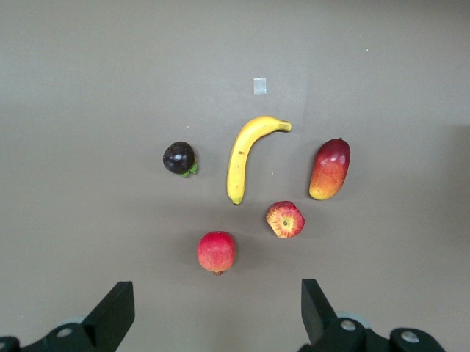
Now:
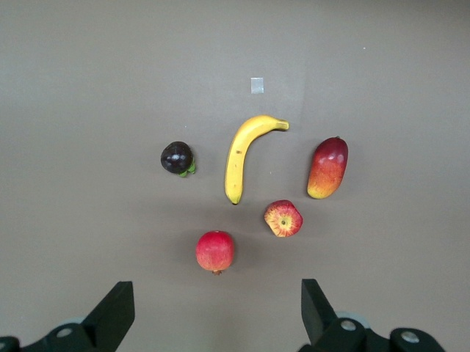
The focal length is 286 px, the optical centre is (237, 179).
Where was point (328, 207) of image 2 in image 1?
[330, 209]
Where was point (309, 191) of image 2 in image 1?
[311, 192]
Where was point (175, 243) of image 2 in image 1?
[176, 243]
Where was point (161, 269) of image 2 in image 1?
[163, 269]
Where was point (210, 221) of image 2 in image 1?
[212, 221]
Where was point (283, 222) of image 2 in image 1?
[285, 223]
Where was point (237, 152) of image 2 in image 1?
[239, 152]
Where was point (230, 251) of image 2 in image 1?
[232, 252]
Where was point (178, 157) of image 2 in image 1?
[181, 157]
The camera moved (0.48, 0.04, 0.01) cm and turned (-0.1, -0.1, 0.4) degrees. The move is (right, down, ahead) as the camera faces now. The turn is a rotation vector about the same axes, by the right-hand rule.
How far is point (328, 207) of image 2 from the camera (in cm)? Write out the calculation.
Same point in image 1: (330, 209)
Lens distortion: small
Without the rotation = (330, 209) rotated by (0.1, 0.1, -0.4) degrees = (331, 208)
Disparity in x = 331 - 328 = 3 px, too small to triangulate
Depth by eye ~ 58.2 cm
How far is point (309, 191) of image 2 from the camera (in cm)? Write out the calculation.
Same point in image 1: (311, 192)
Lens distortion: small
Without the rotation = (311, 192) rotated by (0.1, 0.1, -0.4) degrees = (312, 191)
Disparity in x = 312 - 309 = 3 px, too small to triangulate
Depth by eye ~ 54.6 cm
